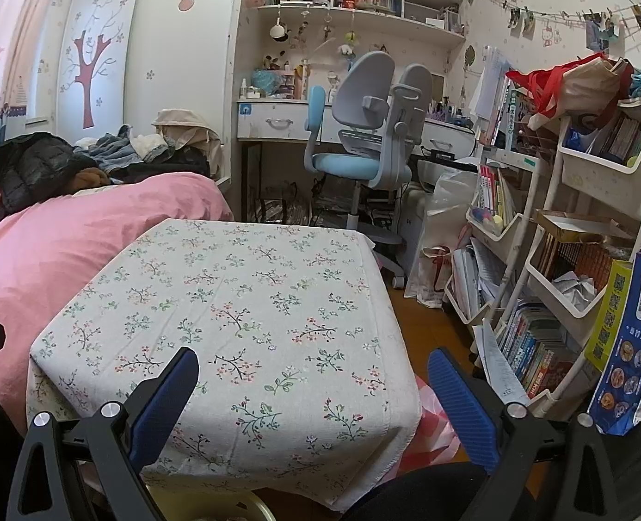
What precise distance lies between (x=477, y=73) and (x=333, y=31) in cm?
90.9

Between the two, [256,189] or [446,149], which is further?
[256,189]

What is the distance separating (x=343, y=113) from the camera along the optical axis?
3.050 ft

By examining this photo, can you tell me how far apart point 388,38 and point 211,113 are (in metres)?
1.287

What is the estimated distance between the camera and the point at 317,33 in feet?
4.585

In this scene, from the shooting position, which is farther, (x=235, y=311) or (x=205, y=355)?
(x=235, y=311)

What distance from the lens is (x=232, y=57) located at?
1.029 m

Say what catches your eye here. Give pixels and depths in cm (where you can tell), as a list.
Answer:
- blue desk chair (360,153): 101.1 cm
- bin (268,520)
- floral cloth (239,321): 35.5 cm

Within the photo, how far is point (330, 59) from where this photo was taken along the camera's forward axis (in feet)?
4.989

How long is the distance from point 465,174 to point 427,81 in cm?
38.2

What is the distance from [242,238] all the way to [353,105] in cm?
66.0

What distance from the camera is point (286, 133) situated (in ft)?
4.224

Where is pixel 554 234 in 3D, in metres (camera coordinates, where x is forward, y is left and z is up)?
(0.457, -0.505, 0.060)

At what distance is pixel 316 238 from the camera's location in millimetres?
618

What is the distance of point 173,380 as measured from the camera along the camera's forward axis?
83 mm

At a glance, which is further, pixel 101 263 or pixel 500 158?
pixel 500 158

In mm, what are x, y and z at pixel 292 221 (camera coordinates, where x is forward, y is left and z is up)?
(1701, 165, 235)

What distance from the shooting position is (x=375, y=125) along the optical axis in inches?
36.98
